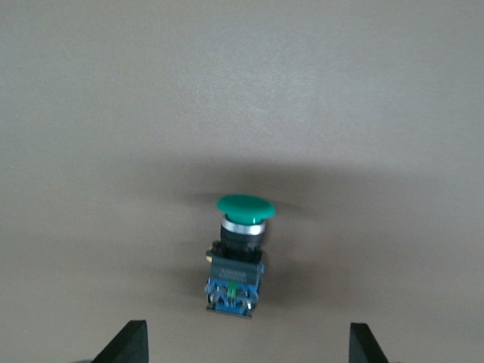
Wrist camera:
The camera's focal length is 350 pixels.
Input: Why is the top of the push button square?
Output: It isn't square; the top is a rounded, mushroom-like cap.
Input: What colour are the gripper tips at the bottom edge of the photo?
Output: The gripper tips are black.
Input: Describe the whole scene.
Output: A push-button switch with a wide rounded cap lies on a plain, smooth surface, with soft shadows around it. Two dark gripper fingertips poke in at the bottom edge of the view. Nothing else is on the surface.
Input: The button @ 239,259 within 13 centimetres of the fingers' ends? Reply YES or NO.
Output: YES
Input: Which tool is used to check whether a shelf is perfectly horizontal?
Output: A spirit level
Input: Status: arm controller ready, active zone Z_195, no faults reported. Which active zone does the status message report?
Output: Z_195
